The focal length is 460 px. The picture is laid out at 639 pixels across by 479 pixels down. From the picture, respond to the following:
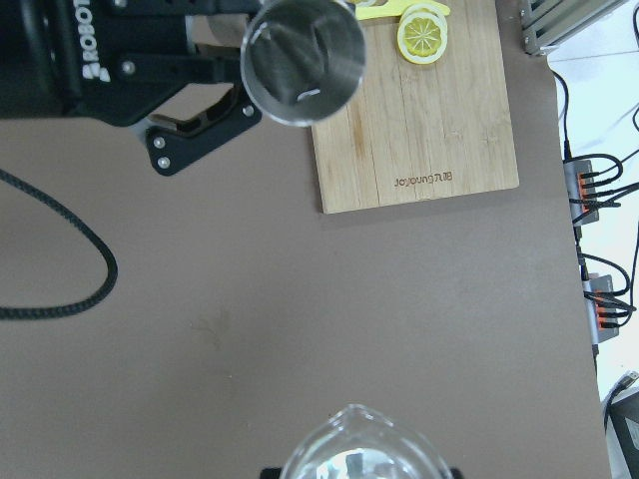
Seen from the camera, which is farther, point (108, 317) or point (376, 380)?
point (376, 380)

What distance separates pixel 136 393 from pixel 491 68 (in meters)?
0.555

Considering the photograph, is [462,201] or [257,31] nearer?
[257,31]

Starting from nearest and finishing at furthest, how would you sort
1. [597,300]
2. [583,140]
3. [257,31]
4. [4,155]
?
1. [257,31]
2. [4,155]
3. [597,300]
4. [583,140]

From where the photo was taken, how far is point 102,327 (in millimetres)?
507

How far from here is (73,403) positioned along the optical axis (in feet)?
1.650

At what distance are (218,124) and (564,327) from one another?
0.534m

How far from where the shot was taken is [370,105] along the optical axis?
53.0 cm

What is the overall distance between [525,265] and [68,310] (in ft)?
1.753

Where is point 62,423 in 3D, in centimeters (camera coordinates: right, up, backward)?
(-28.1, -20.2, -50.1)

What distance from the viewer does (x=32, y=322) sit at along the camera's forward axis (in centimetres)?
49.9

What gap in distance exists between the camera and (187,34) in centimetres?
18.6

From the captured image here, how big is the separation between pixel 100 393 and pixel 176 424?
0.293ft

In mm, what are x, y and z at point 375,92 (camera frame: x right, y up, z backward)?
(63, 168, -531)

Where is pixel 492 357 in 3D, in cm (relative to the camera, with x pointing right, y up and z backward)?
(21.1, -14.7, -56.6)

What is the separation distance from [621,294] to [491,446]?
278 mm

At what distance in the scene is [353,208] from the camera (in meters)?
0.528

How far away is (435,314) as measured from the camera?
21.94 inches

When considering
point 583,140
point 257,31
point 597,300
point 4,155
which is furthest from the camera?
point 583,140

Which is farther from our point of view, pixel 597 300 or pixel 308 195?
pixel 597 300

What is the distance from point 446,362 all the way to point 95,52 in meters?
0.502

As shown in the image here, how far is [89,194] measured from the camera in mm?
506

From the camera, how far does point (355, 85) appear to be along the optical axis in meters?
0.167
